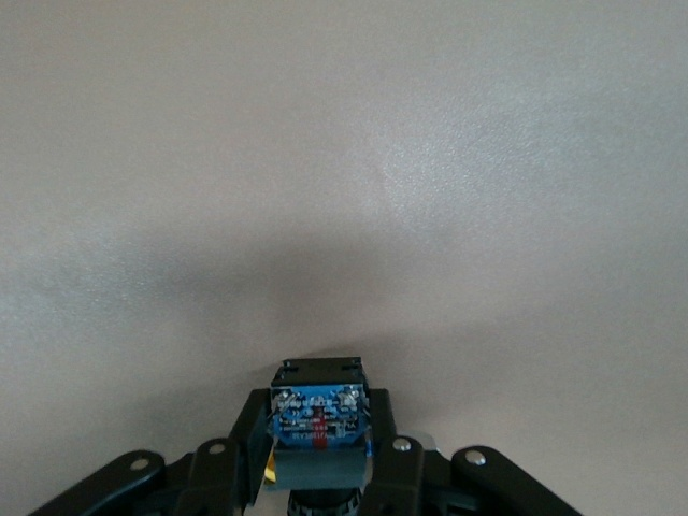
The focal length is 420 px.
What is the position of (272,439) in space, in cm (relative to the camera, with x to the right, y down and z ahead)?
(-2.7, 6.5, 15.0)

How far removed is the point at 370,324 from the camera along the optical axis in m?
0.170

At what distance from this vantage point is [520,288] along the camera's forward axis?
16.9 cm

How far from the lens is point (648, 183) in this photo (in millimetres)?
165

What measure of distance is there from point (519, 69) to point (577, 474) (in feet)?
0.558

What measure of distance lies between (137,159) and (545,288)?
17.2 cm

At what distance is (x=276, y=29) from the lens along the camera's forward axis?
0.520ft

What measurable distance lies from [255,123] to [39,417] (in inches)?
6.00

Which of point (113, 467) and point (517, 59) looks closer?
point (113, 467)

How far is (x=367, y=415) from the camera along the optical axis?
0.145 meters

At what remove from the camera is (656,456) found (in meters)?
0.176

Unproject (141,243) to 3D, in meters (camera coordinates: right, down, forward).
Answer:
(-0.082, -0.007, 0.166)

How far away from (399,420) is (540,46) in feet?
0.524

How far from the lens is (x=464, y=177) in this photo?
0.164 m

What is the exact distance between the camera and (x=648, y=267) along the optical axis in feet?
0.552

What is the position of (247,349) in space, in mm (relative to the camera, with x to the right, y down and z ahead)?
(-41, 37, 171)

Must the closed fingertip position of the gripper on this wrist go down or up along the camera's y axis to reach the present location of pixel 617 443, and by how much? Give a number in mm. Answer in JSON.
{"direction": "down", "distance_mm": 19}

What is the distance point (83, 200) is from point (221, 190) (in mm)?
56

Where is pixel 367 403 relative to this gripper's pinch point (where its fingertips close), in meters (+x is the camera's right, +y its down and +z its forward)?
(0.018, -0.009, -0.017)

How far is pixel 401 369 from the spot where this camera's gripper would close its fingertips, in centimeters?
3.7

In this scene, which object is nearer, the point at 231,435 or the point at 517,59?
the point at 231,435

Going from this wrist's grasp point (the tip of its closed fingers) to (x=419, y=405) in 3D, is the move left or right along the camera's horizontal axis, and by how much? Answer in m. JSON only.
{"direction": "right", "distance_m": 0.041}

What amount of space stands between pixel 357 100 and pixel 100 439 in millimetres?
176

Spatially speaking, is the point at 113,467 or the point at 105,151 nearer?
the point at 113,467

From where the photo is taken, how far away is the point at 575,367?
0.564 ft
